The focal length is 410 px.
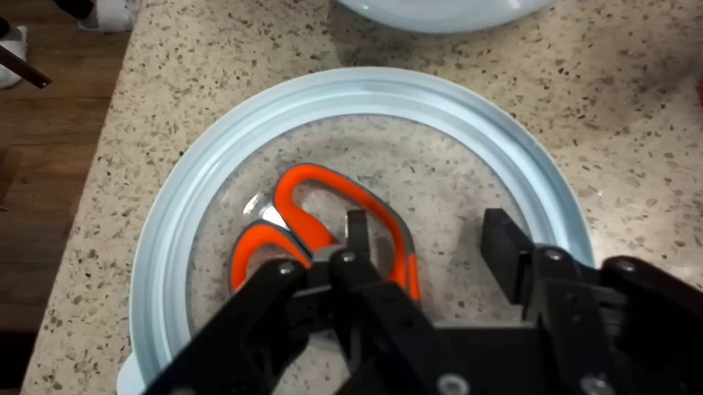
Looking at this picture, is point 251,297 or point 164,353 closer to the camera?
point 251,297

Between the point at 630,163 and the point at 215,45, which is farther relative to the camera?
the point at 215,45

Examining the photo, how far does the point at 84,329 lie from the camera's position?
0.187 metres

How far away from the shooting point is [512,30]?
0.685ft

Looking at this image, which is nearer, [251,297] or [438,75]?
[251,297]

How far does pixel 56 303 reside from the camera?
0.193 metres

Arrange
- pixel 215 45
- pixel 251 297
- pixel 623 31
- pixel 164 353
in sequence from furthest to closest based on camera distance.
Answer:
1. pixel 215 45
2. pixel 623 31
3. pixel 164 353
4. pixel 251 297

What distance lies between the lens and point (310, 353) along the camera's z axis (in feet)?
0.555

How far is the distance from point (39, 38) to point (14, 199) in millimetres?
614

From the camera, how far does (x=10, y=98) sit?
1.371 m

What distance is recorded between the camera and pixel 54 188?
122.7 cm

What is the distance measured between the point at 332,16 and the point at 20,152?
1.477 metres

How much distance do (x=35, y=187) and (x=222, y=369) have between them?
148.5 centimetres

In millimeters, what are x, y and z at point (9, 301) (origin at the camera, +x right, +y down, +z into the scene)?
(-934, 285, 1119)

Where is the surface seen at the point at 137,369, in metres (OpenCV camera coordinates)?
(-0.088, 0.071, 0.168)

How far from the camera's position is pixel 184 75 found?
0.229m

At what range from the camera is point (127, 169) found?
0.213 meters

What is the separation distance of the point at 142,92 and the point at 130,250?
3.59 inches

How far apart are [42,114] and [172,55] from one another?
4.686ft

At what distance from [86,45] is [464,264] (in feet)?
5.466

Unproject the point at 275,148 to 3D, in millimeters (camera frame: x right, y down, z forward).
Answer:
(-37, -24, 199)

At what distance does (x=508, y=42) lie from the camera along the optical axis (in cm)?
20.7

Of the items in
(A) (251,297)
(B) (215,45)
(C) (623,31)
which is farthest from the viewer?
(B) (215,45)
